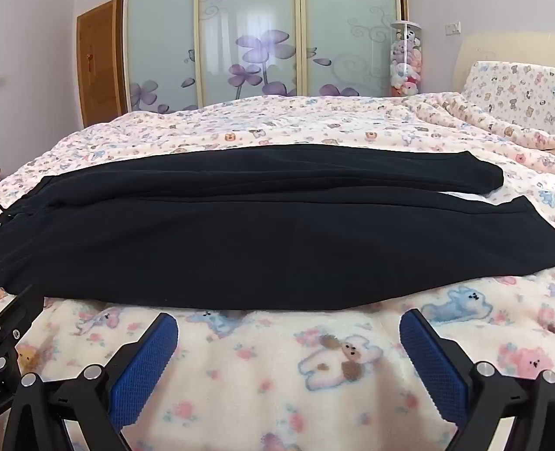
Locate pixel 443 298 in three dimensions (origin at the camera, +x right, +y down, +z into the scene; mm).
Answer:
(113, 49, 153)

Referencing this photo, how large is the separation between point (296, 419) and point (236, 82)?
88.26 inches

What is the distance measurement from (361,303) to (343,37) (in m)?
2.270

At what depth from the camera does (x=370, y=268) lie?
18.1 cm

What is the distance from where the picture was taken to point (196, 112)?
105.3 cm

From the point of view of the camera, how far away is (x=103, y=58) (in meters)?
1.931

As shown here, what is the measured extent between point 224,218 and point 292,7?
2221 mm

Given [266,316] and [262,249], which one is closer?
[266,316]

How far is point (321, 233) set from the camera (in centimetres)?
20.8

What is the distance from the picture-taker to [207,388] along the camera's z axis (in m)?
0.110

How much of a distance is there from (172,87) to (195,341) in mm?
2327

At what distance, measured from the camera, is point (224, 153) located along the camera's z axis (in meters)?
0.350

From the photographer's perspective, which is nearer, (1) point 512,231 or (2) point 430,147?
(1) point 512,231

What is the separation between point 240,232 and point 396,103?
1.047 m

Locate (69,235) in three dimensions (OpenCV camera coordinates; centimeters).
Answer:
(-21.9, 0.8, 22.0)

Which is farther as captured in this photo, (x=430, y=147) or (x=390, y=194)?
(x=430, y=147)

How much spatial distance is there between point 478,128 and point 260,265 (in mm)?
840

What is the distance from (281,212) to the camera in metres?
0.226

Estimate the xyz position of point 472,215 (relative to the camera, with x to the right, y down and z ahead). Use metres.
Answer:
(0.205, -0.012, 0.230)

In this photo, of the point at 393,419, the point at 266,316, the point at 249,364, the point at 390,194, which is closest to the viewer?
the point at 393,419

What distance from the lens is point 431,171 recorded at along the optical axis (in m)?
0.335

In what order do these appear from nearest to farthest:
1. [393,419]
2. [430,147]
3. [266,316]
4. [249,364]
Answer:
[393,419], [249,364], [266,316], [430,147]

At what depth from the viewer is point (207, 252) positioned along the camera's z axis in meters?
0.201
